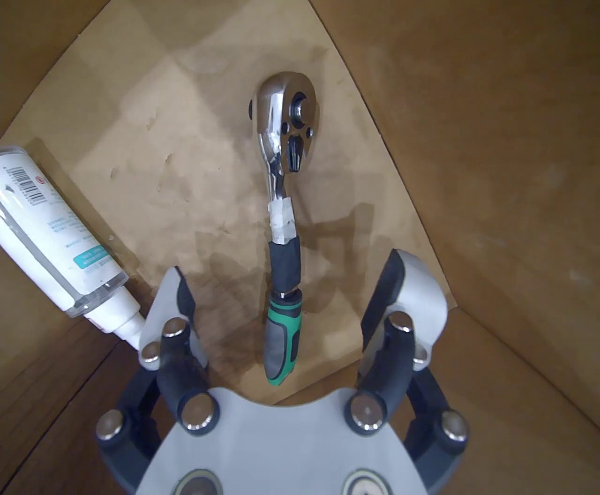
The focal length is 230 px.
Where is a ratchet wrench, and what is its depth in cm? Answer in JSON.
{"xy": [283, 234], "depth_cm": 12.6}
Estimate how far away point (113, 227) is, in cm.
14.5
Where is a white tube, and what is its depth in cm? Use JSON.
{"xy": [56, 234], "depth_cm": 11.5}
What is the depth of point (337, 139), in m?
0.13
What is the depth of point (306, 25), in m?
0.11
